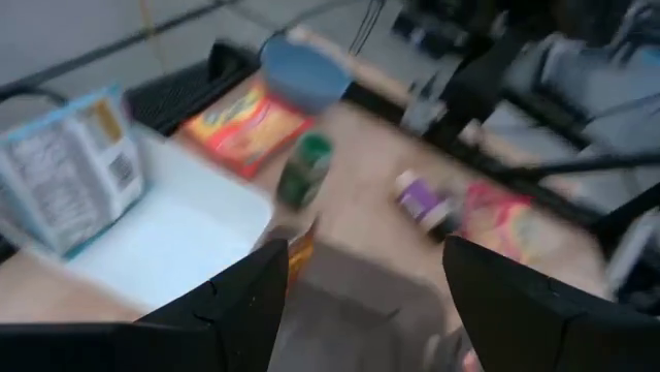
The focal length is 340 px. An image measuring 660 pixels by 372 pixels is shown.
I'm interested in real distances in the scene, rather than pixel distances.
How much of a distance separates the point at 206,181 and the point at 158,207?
7.3cm

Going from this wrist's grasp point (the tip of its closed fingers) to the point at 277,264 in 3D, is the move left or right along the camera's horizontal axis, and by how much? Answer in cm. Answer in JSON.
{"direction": "left", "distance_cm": 2.5}

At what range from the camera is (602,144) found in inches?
30.25

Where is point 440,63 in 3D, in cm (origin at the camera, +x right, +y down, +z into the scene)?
(96.7, -112.2, 297.4)

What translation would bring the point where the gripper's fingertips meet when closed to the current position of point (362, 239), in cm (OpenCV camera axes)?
(3.0, 4.8, 33.9)

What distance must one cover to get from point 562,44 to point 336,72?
92.5 cm

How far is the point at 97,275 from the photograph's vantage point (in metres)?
0.310

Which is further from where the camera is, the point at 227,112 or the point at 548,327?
the point at 227,112

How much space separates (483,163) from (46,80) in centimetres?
179.2

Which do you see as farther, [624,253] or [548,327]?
[624,253]

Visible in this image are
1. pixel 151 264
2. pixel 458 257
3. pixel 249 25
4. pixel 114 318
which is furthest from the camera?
pixel 249 25

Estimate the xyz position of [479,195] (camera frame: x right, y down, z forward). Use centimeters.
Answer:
(22.8, 1.0, 51.9)

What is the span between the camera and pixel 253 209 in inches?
13.84

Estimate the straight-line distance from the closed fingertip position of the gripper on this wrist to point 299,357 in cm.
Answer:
26.7

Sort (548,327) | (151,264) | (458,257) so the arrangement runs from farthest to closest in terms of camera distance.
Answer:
(151,264) → (458,257) → (548,327)

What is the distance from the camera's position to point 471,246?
95mm

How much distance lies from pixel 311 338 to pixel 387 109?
450 millimetres

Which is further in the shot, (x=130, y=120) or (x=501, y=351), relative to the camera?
(x=130, y=120)

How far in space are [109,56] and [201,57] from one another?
1.476 feet

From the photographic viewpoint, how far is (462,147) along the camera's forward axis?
64.5cm

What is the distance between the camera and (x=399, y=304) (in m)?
0.370

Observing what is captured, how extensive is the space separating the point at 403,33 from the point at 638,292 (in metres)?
2.857

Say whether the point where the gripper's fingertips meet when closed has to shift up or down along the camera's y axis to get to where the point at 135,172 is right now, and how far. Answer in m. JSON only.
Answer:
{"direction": "up", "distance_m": 0.036}

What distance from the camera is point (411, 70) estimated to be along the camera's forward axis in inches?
106.39

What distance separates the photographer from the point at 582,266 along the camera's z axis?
0.574m

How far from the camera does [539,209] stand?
0.639 meters

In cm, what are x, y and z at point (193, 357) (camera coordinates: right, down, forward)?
(-2.1, 2.5, 5.0)
